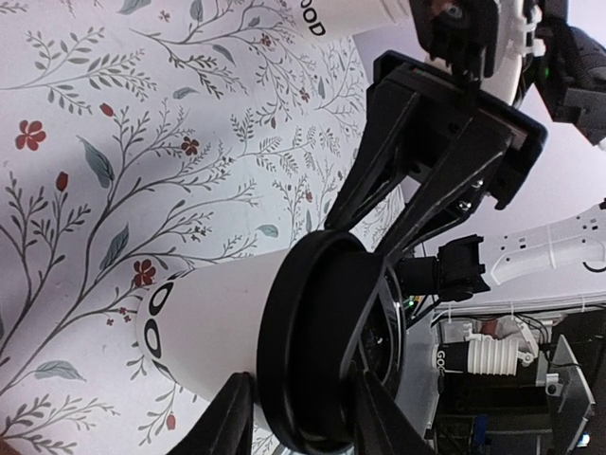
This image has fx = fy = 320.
**Question:** What's the spacing between the jaw tips and the white casing at (573, 241)? Measure in millimeters.
**Answer:** Around 409 millimetres.

**Question:** Measure the gap from the fingertips to the white cup at (325, 21). Measure in millimeters.
**Answer:** Around 369 millimetres.

